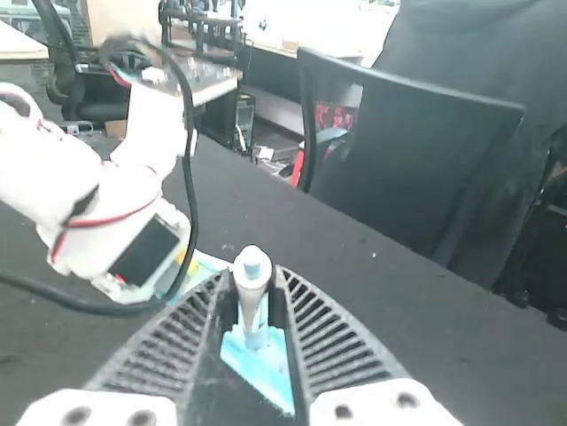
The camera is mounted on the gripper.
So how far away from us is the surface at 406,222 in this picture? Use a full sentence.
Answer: The surface at 406,222 is at a depth of 0.739 m.
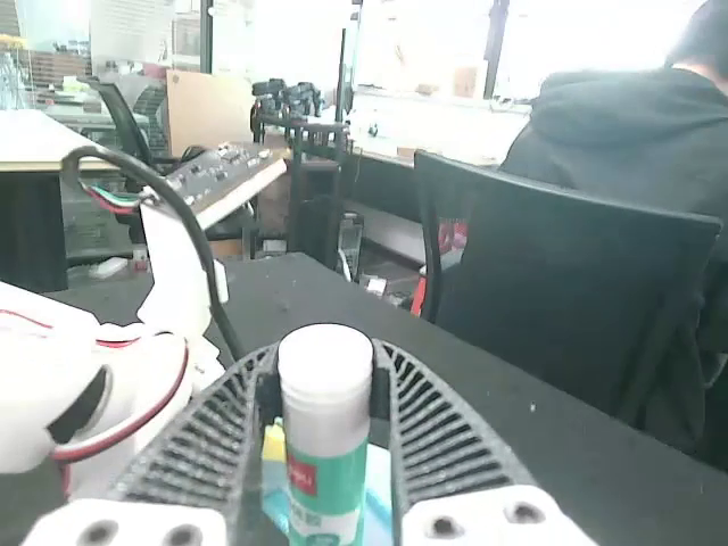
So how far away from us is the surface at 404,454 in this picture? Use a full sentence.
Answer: The surface at 404,454 is at a depth of 0.091 m.
